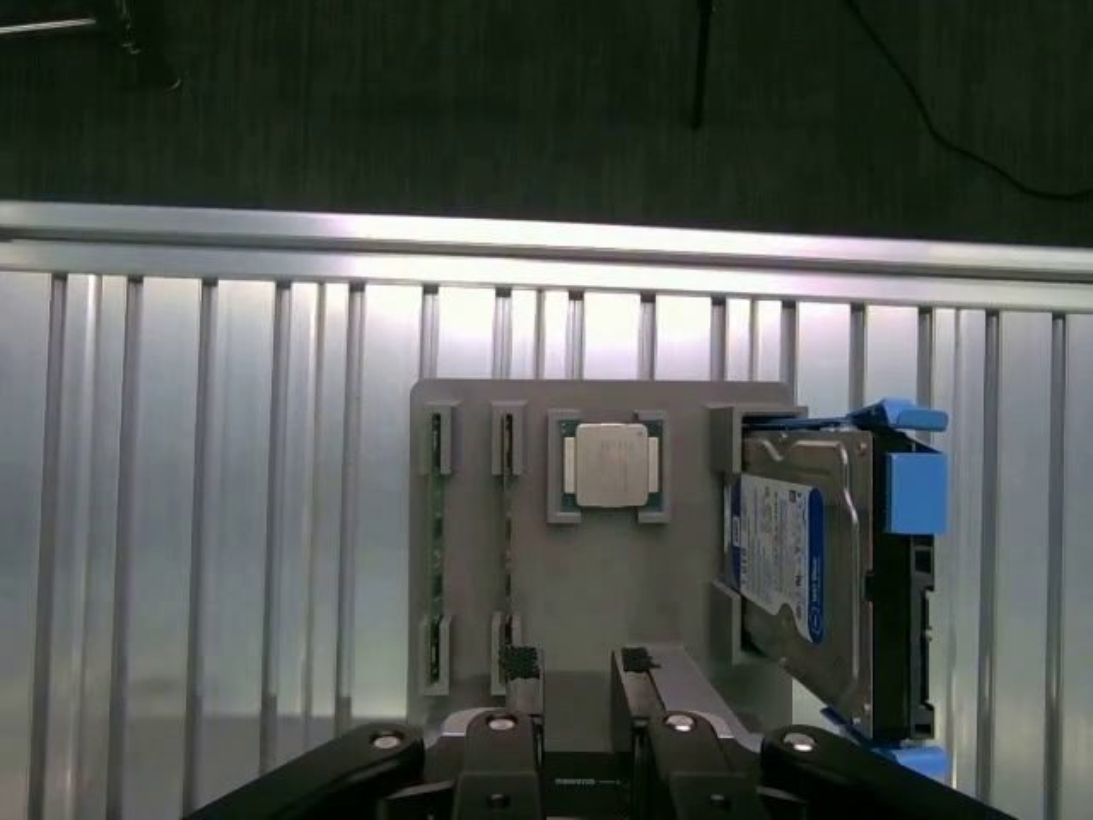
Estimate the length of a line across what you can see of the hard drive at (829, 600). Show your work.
True span ≈ 9.9 cm
Edge pixels: (829, 431), (829, 706)
Apparent span = 706 - 431 = 275 px
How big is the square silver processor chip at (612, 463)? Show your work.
True span ≈ 4.2 cm
Edge pixels: (612, 424), (612, 506)
Apparent span = 506 - 424 = 82 px
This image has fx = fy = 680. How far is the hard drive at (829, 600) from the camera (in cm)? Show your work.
Distance = focal length * true span / apparent span = 680 * 9.9 / 275 = 24.5 cm
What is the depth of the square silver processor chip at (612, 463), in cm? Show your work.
Distance = focal length * true span / apparent span = 680 * 4.2 / 82 = 34.8 cm
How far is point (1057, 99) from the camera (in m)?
1.304
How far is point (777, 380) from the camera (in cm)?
37.4
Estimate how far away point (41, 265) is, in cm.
35.7
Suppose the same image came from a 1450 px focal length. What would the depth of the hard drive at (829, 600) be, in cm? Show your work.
Distance = focal length * true span / apparent span = 1450 * 9.9 / 275 = 52.2 cm
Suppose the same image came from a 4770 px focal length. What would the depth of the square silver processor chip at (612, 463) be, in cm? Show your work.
Distance = focal length * true span / apparent span = 4770 * 4.2 / 82 = 244.3 cm
